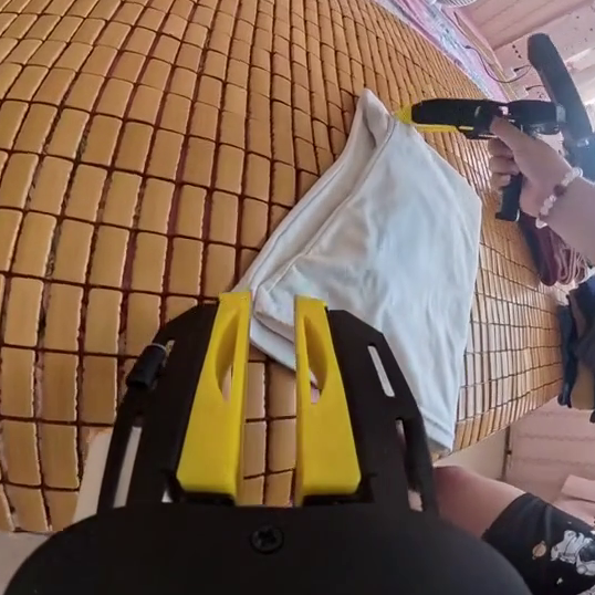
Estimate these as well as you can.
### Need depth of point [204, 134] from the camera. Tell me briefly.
Point [204, 134] sits 205 mm from the camera.

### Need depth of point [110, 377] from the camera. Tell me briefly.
Point [110, 377] sits 150 mm from the camera.

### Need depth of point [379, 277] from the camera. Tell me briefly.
Point [379, 277] sits 268 mm from the camera.

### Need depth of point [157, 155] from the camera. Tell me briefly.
Point [157, 155] sits 183 mm from the camera.

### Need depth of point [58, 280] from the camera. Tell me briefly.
Point [58, 280] sits 141 mm from the camera.

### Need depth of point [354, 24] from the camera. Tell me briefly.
Point [354, 24] sits 374 mm from the camera.

